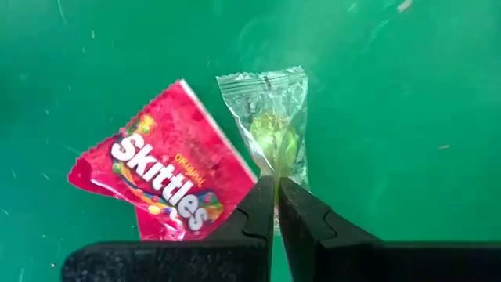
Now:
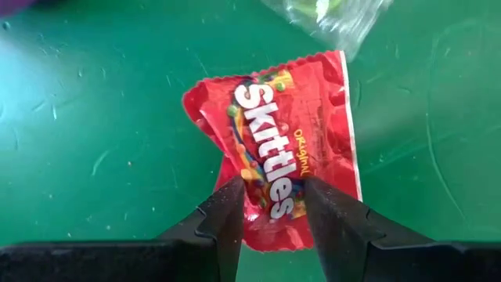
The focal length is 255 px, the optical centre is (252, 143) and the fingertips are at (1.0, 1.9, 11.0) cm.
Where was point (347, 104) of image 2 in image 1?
[207, 115]
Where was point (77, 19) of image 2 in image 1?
out of view
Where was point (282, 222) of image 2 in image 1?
[205, 228]
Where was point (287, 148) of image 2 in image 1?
[175, 172]
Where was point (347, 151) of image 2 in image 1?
[227, 148]
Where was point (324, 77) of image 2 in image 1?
[178, 105]
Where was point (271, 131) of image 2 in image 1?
[156, 167]
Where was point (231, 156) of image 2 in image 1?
[134, 202]
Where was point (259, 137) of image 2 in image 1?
[148, 176]
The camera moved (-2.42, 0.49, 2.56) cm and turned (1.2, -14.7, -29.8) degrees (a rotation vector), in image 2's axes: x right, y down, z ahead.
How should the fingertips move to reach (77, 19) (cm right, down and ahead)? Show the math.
In image 1: out of view, so can't triangulate
Depth ≈ 12.8 cm
Right of the camera = (x - centre x) * depth / focal length = (77 - 252) * 12.8 / 255 = -8.8 cm
Down from the camera = (y - centre y) * depth / focal length = (19 - 143) * 12.8 / 255 = -6.2 cm
From the fingertips = (right, down, depth) - fingertips = (-8.8, -6.2, 12.8) - (1.0, 1.9, 11.0) = (-9.8, -8.1, 1.8) cm
If I closed now, would that point be between the fingertips? no
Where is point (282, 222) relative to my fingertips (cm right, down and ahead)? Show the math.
In image 1: (205, 228)
Lens distortion: small
With the camera's turn undone = (205, 228) rotated by (-1.2, 14.7, 29.8) degrees = (232, 213)
Parallax in x = 232 - 282 = -50 px
Pixels from centre = 232 - 252 = -20 px
Depth = (focal length * move right - pixels from centre * move ahead) / parallax = (255 * (-2.42) - (-20) * 2.56) / (-50) = (-617.1 - (-51.2)) / (-50) = -565.9 / (-50) = 11.3 cm
Right of the camera = (x - centre x) * depth / focal length = (282 - 252) * 11.3 / 255 = 1.3 cm
Down from the camera = (y - centre y) * depth / focal length = (222 - 143) * 11.3 / 255 = 3.5 cm
From the fingertips = (right, down, depth) - fingertips = (1.3, 3.5, 11.3) - (1.0, 1.9, 11.0) = (0.3, 1.6, 0.3) cm
If I closed now, would that point be between the fingertips? maybe
